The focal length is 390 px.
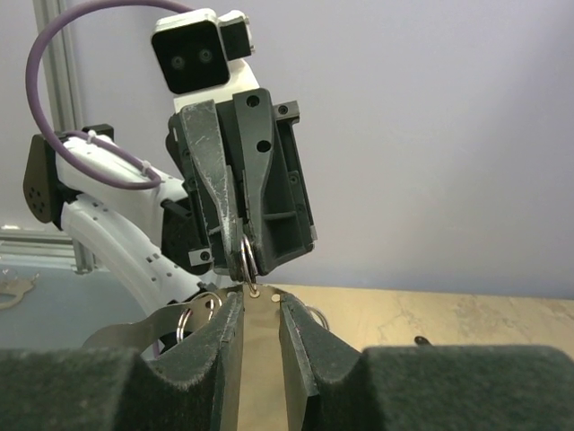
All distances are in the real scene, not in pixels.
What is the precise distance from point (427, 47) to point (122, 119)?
1.656 ft

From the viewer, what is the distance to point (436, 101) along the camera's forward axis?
649 millimetres

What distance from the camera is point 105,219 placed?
0.45 m

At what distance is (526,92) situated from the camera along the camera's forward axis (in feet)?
2.13

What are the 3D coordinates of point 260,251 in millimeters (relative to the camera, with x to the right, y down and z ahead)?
(-11, 15, 160)

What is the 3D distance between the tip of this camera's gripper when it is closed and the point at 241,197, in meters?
0.07

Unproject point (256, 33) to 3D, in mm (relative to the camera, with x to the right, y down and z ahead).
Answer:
(-47, -277, 594)

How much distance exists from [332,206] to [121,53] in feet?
1.42

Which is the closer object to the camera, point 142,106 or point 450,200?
point 142,106

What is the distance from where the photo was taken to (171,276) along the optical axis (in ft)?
1.44

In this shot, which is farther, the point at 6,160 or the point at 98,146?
the point at 6,160

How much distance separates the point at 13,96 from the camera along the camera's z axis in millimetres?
724

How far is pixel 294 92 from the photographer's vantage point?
0.63 metres

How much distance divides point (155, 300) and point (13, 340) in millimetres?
285

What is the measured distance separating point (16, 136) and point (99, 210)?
0.47 metres

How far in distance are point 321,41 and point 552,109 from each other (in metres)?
0.40

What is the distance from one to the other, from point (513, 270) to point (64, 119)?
0.86 metres

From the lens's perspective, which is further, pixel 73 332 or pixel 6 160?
pixel 6 160

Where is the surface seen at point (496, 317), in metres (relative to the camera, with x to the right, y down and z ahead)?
(0.371, 0.181, 0.705)

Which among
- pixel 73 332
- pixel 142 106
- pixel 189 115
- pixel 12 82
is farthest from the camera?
pixel 12 82

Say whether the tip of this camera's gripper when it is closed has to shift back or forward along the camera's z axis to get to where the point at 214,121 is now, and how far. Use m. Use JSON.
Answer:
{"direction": "forward", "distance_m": 0.077}

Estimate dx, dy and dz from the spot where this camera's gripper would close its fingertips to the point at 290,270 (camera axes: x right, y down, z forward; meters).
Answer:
(0.015, 0.071, 0.621)

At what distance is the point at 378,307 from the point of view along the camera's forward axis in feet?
2.31

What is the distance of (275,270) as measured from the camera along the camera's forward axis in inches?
30.09

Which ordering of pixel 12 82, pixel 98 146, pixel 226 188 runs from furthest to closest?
pixel 12 82, pixel 98 146, pixel 226 188

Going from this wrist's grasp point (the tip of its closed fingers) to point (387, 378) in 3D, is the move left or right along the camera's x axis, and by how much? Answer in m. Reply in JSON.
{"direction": "right", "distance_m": 0.020}

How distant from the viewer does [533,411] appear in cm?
3.1
